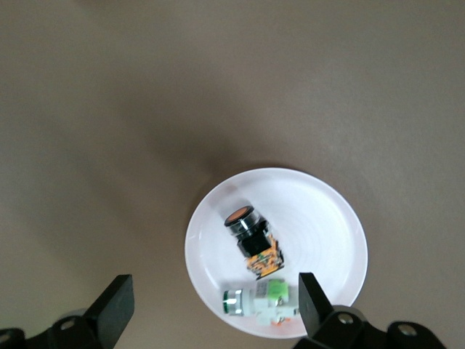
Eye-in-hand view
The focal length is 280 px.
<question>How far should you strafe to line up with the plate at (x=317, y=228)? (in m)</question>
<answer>I'd say 0.096 m right.</answer>
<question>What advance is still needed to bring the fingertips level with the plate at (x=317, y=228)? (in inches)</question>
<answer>4.7 in or so.</answer>
